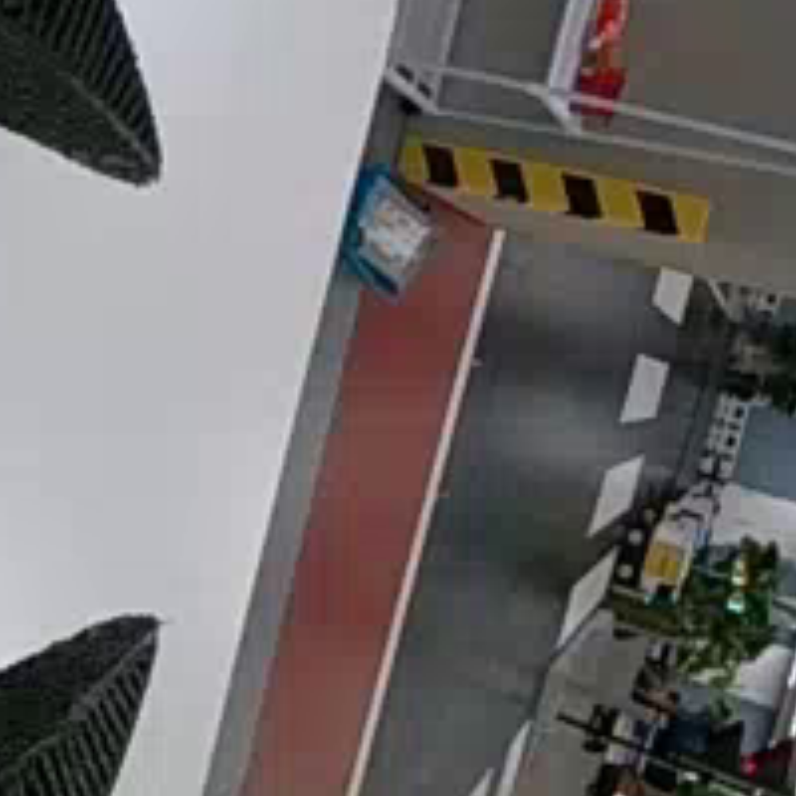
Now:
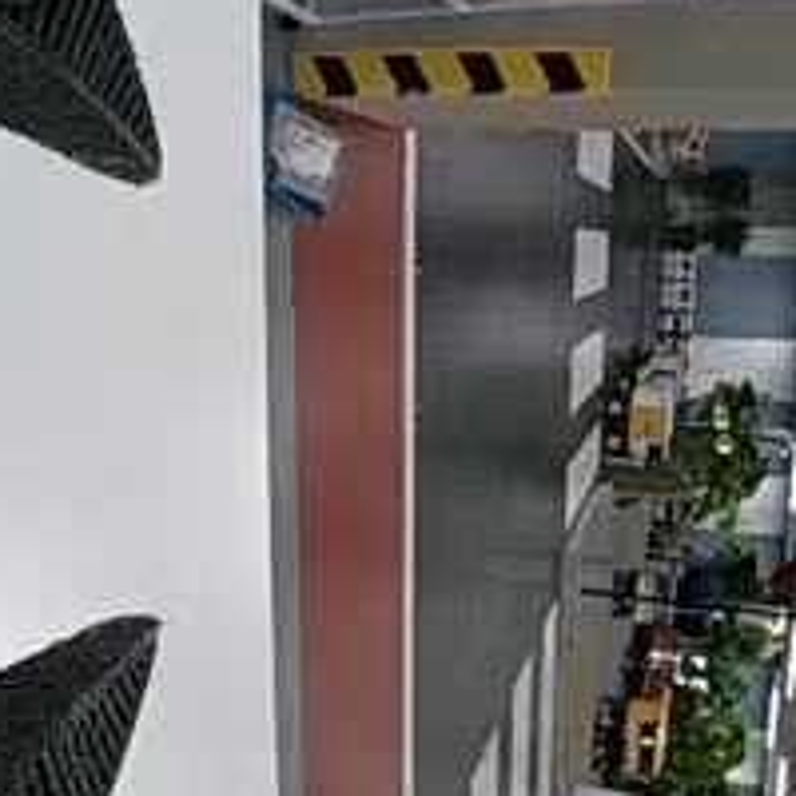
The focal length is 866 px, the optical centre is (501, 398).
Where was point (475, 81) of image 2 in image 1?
[573, 203]
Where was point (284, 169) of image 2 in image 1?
[368, 241]
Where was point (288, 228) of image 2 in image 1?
[355, 294]
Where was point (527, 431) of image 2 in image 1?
[541, 541]
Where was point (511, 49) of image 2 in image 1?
[614, 181]
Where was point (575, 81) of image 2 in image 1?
[669, 225]
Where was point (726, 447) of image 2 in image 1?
[737, 605]
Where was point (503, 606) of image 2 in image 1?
[474, 714]
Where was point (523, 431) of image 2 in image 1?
[537, 540]
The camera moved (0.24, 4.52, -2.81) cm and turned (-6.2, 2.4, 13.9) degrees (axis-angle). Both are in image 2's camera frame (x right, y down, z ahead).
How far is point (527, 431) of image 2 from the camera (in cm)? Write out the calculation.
Match in image 1: (541, 541)
Lens distortion: small
Without the rotation = (541, 541) rotated by (6.2, -2.4, -13.9) degrees = (526, 438)
Shift in y = 438 - 431 = 7 px, too small to triangulate
Depth ≈ 531.9 cm
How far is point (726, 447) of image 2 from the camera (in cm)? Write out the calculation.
Match in image 1: (737, 605)
Lens distortion: small
Without the rotation = (737, 605) rotated by (6.2, -2.4, -13.9) degrees = (726, 451)
Shift in y = 451 - 447 = 4 px, too small to triangulate
Depth ≈ 931.9 cm
